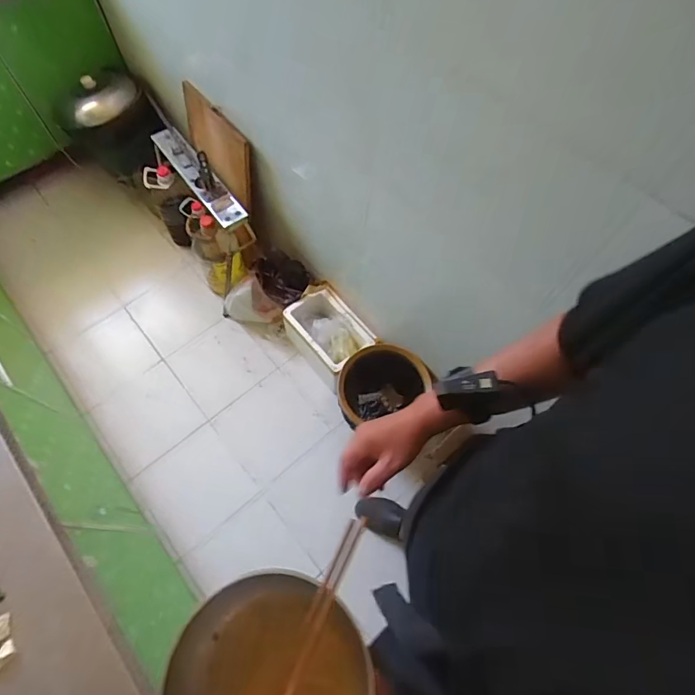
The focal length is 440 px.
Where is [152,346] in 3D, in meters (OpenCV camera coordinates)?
(-0.749, -0.002, 1.641)

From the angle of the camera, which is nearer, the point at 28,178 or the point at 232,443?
the point at 232,443

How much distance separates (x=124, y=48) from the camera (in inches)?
63.53

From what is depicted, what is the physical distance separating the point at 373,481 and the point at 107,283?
66.10 inches

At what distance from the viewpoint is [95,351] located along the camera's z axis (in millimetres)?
1643

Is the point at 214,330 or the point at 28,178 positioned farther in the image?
the point at 28,178

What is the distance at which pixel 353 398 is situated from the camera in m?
1.44

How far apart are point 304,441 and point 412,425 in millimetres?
1011

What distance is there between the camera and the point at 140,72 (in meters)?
1.60

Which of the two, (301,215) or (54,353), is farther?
(54,353)

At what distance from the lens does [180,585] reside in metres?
1.07

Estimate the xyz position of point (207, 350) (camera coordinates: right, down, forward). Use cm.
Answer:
(-52.3, 1.3, 159.7)

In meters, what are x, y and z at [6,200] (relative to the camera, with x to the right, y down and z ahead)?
(-1.484, -0.639, 1.816)

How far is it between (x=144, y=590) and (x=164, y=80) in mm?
1539

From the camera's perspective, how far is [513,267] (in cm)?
79.6

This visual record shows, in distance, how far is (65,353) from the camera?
1697 millimetres

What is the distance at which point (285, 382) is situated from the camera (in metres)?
1.52

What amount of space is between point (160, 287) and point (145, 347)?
0.789 feet

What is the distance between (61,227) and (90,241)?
0.556ft

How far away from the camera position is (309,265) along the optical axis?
156.1 cm

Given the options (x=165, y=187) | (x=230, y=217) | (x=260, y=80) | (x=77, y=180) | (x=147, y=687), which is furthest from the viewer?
(x=77, y=180)

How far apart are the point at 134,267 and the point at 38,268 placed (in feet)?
1.32

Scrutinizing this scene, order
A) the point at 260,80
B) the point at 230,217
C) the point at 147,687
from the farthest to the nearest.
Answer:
1. the point at 230,217
2. the point at 260,80
3. the point at 147,687
